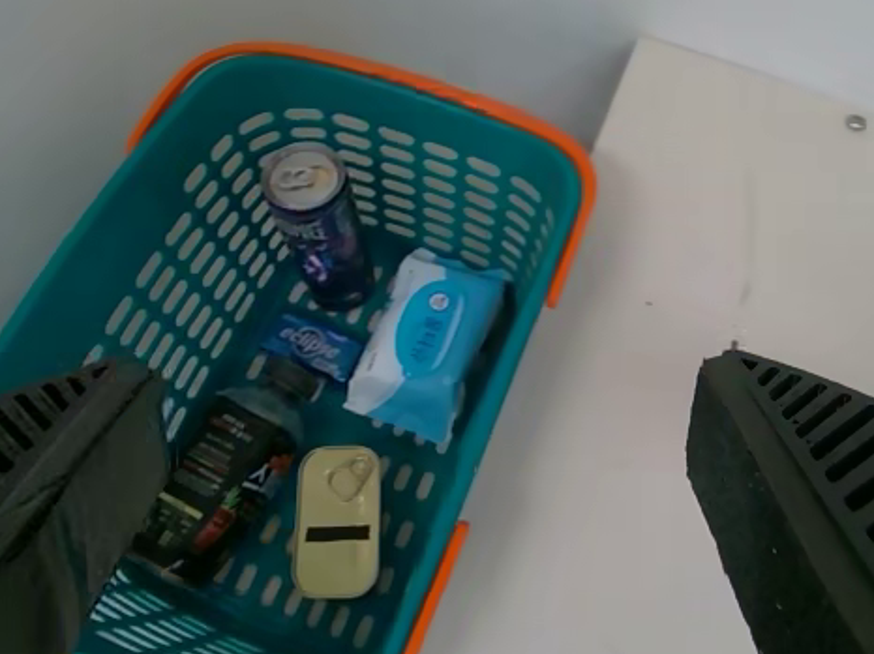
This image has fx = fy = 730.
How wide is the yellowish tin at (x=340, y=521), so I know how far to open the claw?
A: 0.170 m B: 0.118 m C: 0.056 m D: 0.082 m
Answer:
C
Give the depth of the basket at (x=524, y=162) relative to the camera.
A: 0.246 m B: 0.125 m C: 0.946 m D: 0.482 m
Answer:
D
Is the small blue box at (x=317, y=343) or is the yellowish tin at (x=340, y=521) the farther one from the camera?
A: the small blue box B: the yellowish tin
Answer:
A
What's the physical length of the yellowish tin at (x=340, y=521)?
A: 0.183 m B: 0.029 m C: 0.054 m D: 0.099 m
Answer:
D
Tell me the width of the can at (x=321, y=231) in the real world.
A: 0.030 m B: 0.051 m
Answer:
B
